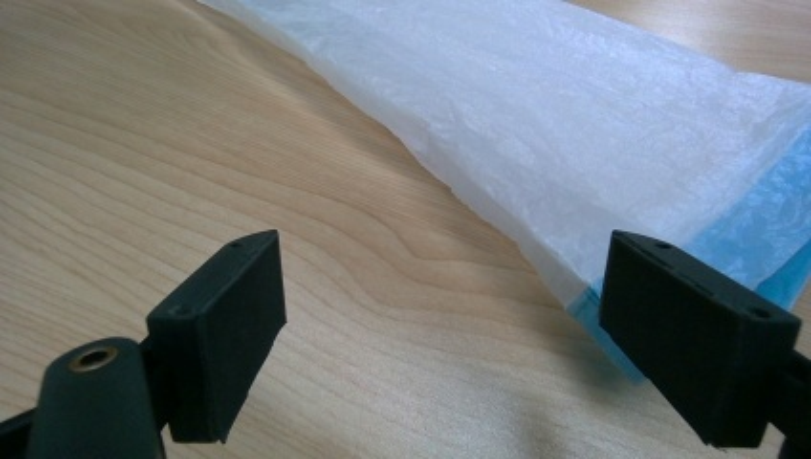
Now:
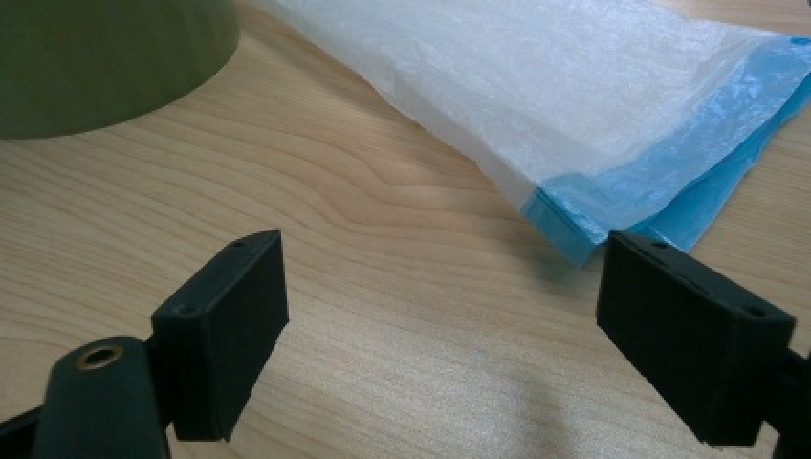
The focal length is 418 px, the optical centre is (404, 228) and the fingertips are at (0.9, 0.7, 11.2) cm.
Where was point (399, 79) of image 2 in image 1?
[433, 143]
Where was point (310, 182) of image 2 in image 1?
[336, 253]
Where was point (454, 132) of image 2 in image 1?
[494, 211]
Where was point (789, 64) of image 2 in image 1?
out of view
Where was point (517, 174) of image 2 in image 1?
[565, 270]
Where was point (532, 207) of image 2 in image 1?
[581, 308]
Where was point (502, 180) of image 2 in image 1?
[547, 272]
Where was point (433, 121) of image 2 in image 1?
[470, 194]
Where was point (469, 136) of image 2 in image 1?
[511, 218]
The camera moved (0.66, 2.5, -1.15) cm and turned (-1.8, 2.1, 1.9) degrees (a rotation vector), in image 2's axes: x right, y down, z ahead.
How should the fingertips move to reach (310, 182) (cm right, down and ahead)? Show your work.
Same point in image 1: (336, 253)
Lens distortion: small
Without the rotation = (336, 253) rotated by (1.8, -2.1, -1.9) degrees = (321, 242)
Parallax in y = 242 − 182 = 60 px
Pixels from centre = 242 − 228 = 14 px
Depth = (focal length × move down − pixels from centre × move ahead) ÷ parallax = (418 × 2.5 − 14 × (-1.15)) ÷ 60 = (1045 − (-16.1)) ÷ 60 = 1061.1 ÷ 60 = 17.7 cm
Right of the camera = (x − centre x) × depth ÷ focal length = (310 − 404) × 17.7 ÷ 418 = -4.0 cm
Down from the camera = (y − centre y) × depth ÷ focal length = (182 − 228) × 17.7 ÷ 418 = -1.9 cm
Offset = (right, down, depth) − fingertips = (-4.0, -1.9, 17.7) − (0.9, 0.7, 11.2) = (-4.9, -2.6, 6.5) cm
If I closed now, would that point be between the fingertips? no
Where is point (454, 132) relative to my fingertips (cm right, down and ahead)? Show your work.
Same point in image 1: (494, 211)
Lens distortion: small
Without the rotation = (494, 211) rotated by (1.8, -2.1, -1.9) degrees = (477, 195)
Parallax in y = 195 − 132 = 63 px
Pixels from centre = 195 − 228 = -33 px
Depth = (focal length × move down − pixels from centre × move ahead) ÷ parallax = (418 × 2.5 − (-33) × (-1.15)) ÷ 63 = (1045 − 37.95) ÷ 63 = 1007.05 ÷ 63 = 16.0 cm
Right of the camera = (x − centre x) × depth ÷ focal length = (454 − 404) × 16.0 ÷ 418 = 1.9 cm
Down from the camera = (y − centre y) × depth ÷ focal length = (132 − 228) × 16.0 ÷ 418 = -3.7 cm
Offset = (right, down, depth) − fingertips = (1.9, -3.7, 16.0) − (0.9, 0.7, 11.2) = (1.0, -4.4, 4.8) cm
If I closed now, would that point be between the fingertips? no
